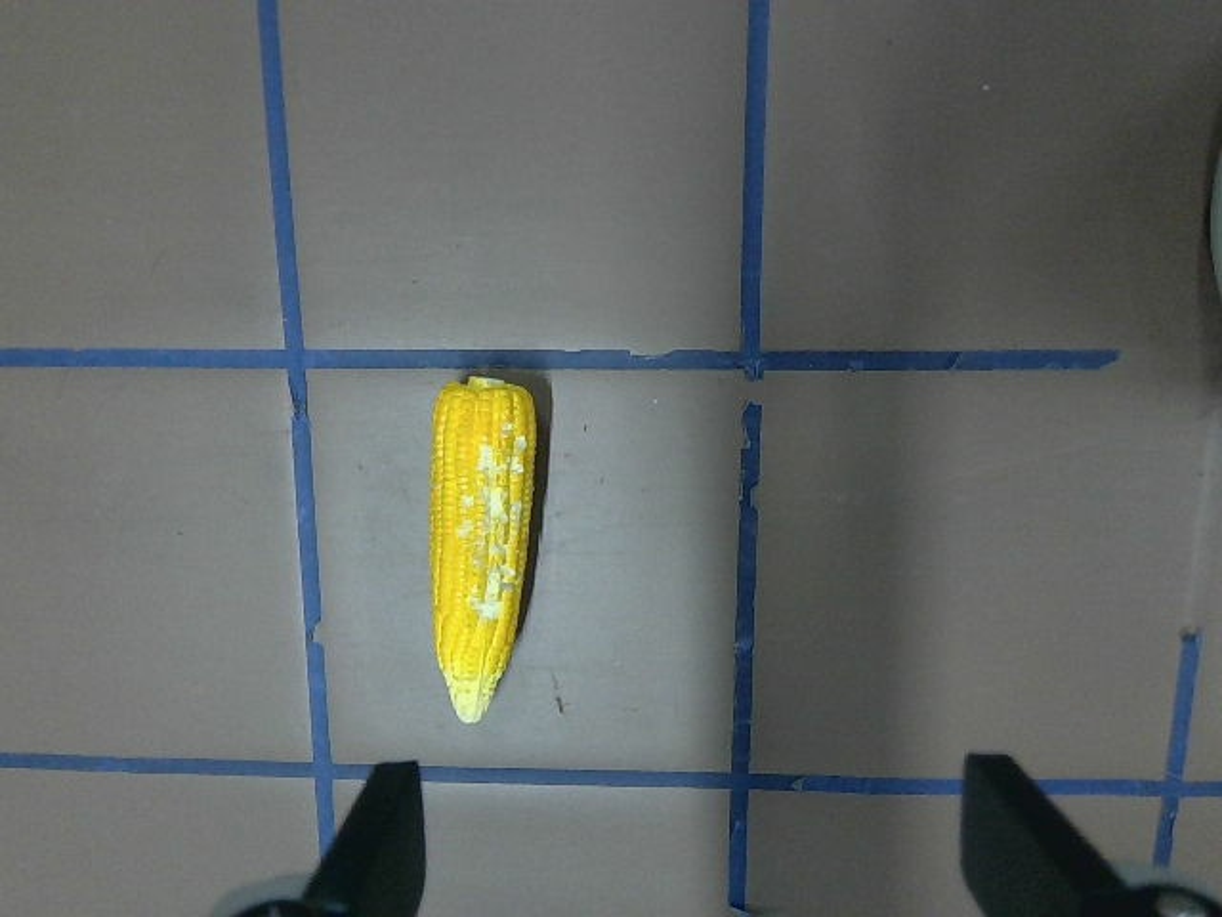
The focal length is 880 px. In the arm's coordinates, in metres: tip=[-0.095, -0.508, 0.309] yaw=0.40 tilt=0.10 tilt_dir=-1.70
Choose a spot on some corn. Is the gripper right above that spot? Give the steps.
Corn: at (485, 415)
Where the gripper would land: (669, 457)
Error right in the image ≈ -0.089 m
Error up in the image ≈ 0.029 m
Image right, in the arm's axes = (cos(yaw), sin(yaw)) = (cos(0.40), sin(0.40)) = (0.921, 0.389)
Image up, in the arm's axes = (-sin(yaw), cos(yaw)) = (-0.389, 0.921)
Move = error right · image right + error up · image up = -0.089 · (0.921, 0.389) + 0.029 · (-0.389, 0.921) = (-0.093, -0.008) m
Goal = tip + move = (-0.095, -0.508) + (-0.093, -0.008) = (-0.188, -0.516) m
Length of the move = √((-0.093)² + (-0.008)²) = 0.093 m
Lined up (within 0.02 m)? 0.093 ≥ 0.02, so no
